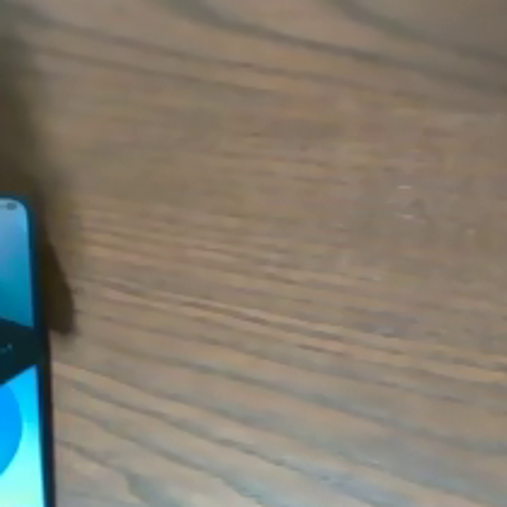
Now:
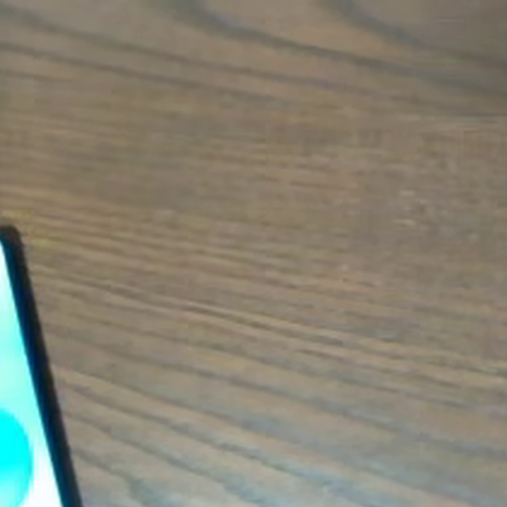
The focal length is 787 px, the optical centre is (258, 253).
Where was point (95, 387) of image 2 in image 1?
[93, 383]
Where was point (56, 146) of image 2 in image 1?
[54, 141]
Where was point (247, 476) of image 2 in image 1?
[245, 471]
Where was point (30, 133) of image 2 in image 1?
[27, 129]
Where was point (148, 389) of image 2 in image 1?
[146, 384]
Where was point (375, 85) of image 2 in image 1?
[373, 80]
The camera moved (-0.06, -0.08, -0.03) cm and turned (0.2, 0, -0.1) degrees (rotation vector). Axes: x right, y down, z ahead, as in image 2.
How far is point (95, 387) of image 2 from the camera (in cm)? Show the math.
In image 1: (93, 383)
Lens distortion: small
With the camera's turn undone = (93, 383) rotated by (-0.2, 0, 0.1) degrees = (93, 386)
Shift in x = 93 - 95 = -2 px, too small to triangulate
Depth by eye: about 35.5 cm
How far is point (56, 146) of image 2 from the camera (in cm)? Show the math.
In image 1: (54, 141)
Lens distortion: small
With the camera's turn undone = (54, 141) rotated by (-0.2, 0, 0.1) degrees = (54, 143)
Shift in y = 143 - 146 = -3 px, too small to triangulate
Depth by eye: about 38.2 cm
